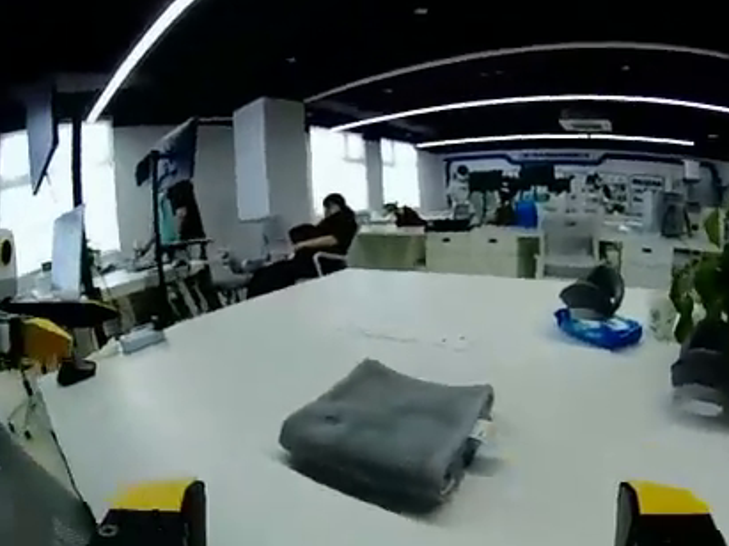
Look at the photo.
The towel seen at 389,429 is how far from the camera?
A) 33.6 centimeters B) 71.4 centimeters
A
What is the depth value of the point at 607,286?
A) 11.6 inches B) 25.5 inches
B
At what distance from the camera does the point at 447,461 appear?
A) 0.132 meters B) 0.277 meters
B
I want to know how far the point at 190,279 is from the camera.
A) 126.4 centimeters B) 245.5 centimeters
B
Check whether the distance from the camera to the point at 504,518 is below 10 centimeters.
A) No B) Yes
A
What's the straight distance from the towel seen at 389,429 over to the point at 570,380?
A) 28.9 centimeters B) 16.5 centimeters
A
